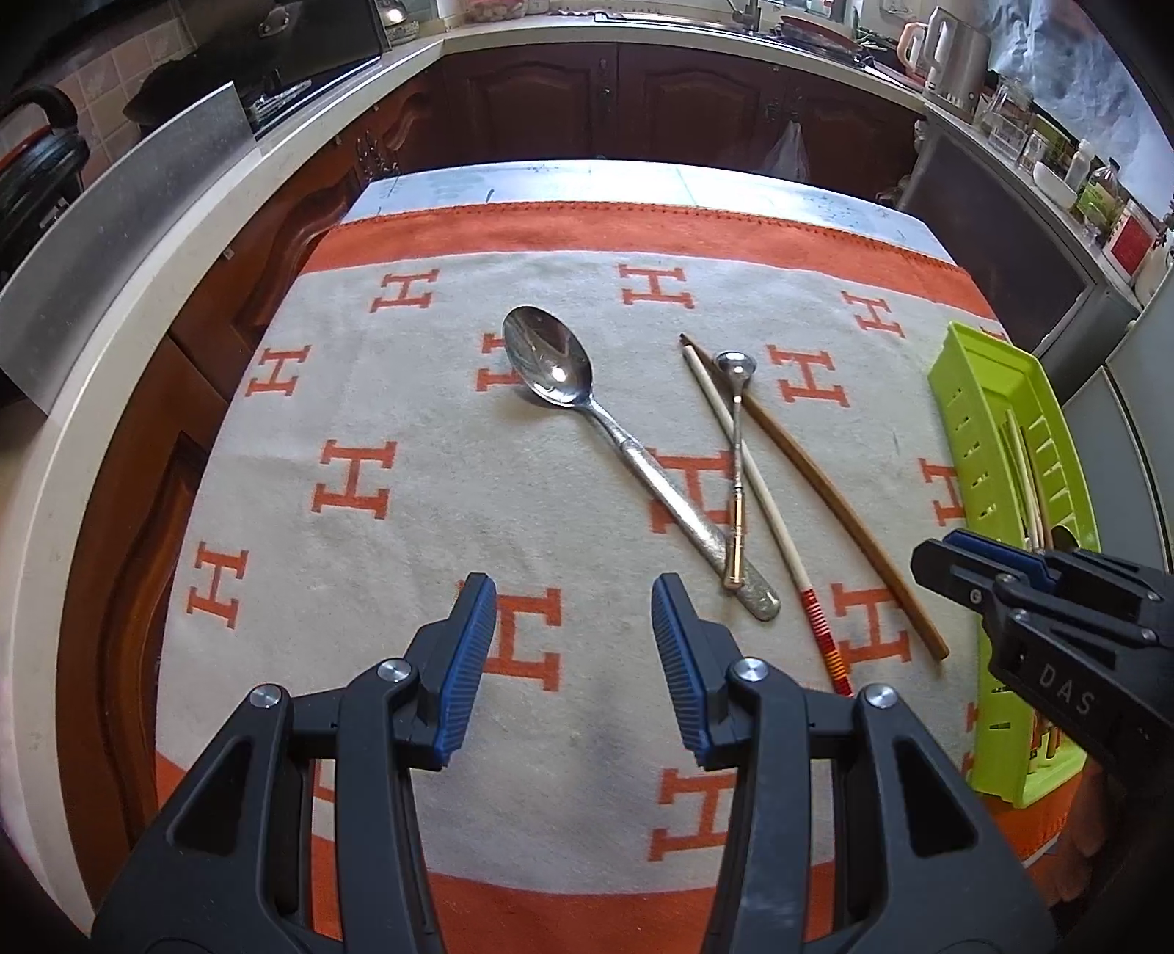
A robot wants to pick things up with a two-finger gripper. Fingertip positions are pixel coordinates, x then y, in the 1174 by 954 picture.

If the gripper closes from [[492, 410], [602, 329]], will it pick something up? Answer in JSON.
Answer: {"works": true}

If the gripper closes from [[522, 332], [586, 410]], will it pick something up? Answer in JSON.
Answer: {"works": false, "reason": "slips"}

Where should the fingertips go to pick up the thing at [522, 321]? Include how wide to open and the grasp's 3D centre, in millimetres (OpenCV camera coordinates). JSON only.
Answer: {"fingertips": [[503, 392], [592, 342]], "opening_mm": 59, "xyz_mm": [-14, -52, 244]}

